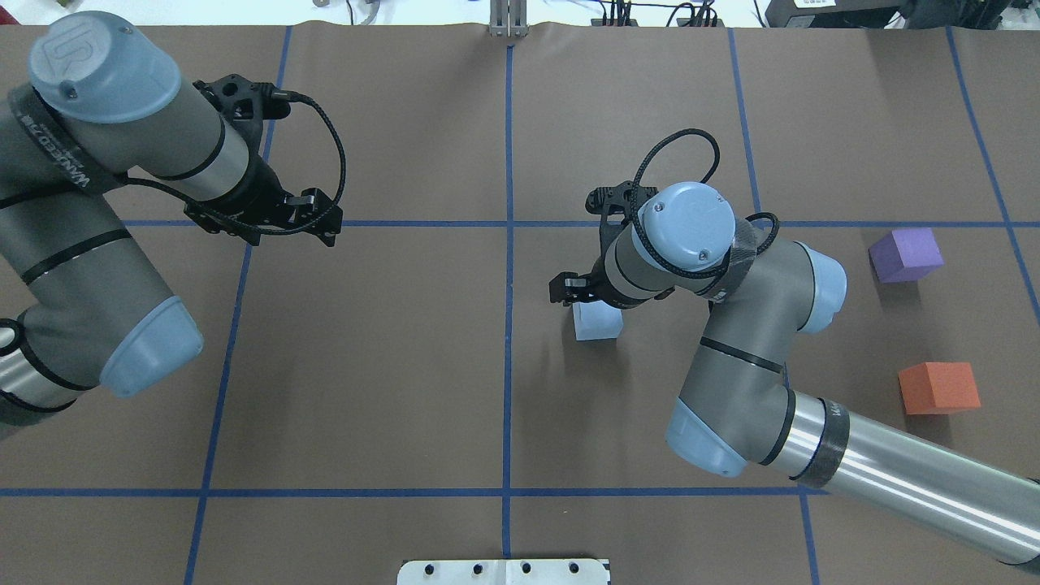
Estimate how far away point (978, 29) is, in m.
1.05
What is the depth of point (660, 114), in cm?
97.7
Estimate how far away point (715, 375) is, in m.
0.50
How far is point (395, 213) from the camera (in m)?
0.90
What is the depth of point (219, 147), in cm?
46.4
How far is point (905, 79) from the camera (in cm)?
101.3
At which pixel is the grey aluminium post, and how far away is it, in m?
(508, 19), 0.991 m
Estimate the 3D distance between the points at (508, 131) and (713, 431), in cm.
64.2
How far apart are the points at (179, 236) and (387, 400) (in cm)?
43.1
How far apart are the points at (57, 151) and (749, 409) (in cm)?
55.9
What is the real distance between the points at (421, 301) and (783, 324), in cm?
52.1
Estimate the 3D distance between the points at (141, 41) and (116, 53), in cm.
2.2
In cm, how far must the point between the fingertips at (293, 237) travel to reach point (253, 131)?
17.6
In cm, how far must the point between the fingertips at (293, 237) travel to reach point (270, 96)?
18.2
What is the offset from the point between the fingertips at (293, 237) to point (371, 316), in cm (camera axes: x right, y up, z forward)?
4.8, -10.1, 17.0
